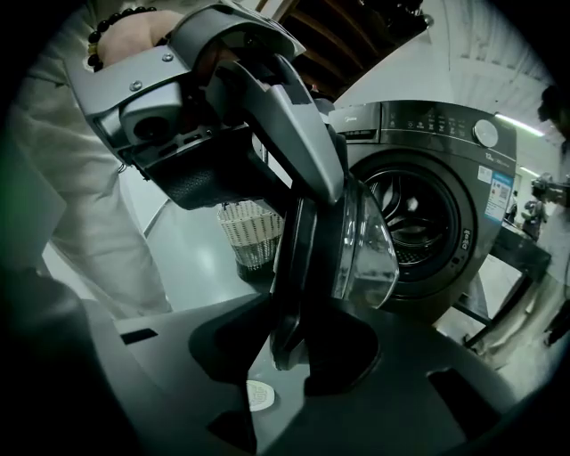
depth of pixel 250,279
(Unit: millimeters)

792 mm

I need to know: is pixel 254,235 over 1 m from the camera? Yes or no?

No

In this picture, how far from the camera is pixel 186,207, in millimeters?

96 mm

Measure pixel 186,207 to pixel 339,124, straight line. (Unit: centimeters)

52.7 cm

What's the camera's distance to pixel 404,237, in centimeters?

66.7 cm

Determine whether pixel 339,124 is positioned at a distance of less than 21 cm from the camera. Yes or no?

No

